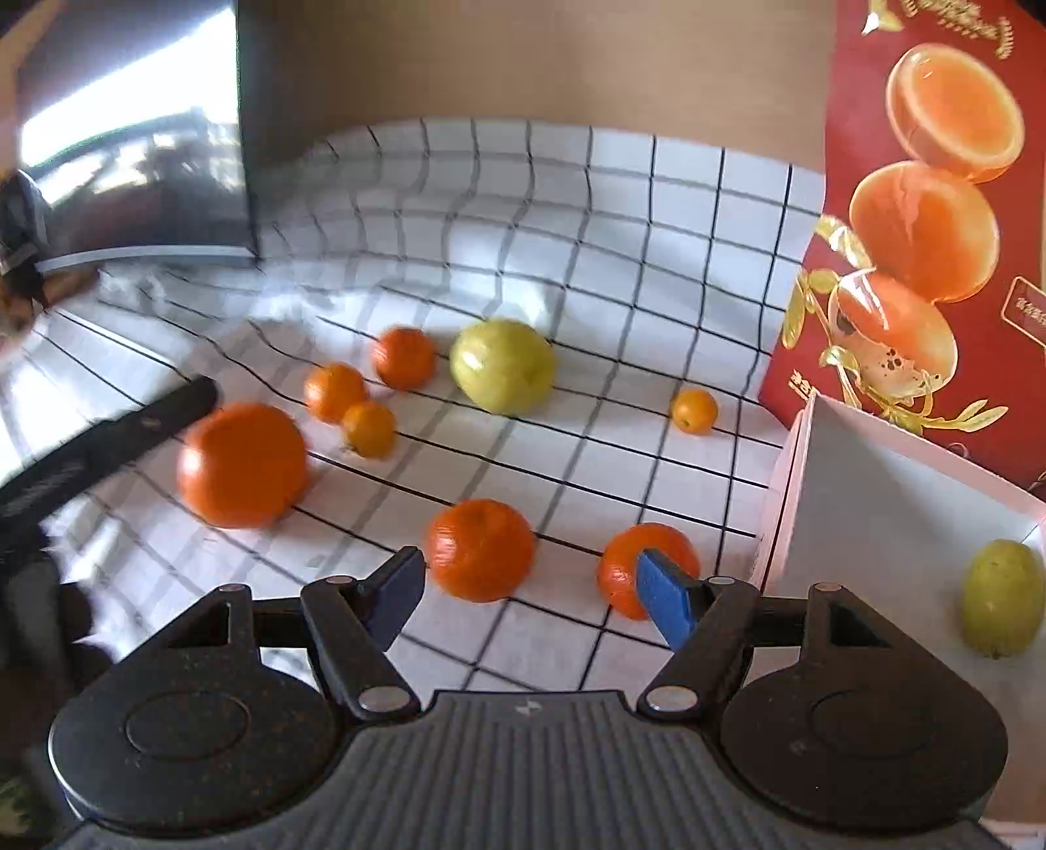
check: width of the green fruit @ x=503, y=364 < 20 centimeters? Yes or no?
Yes.

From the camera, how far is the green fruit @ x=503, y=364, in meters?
Approx. 0.287 meters.

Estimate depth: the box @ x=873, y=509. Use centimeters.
Approx. 24.1 centimeters.

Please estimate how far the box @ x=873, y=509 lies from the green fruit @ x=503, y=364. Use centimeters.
Approx. 24.7 centimeters.

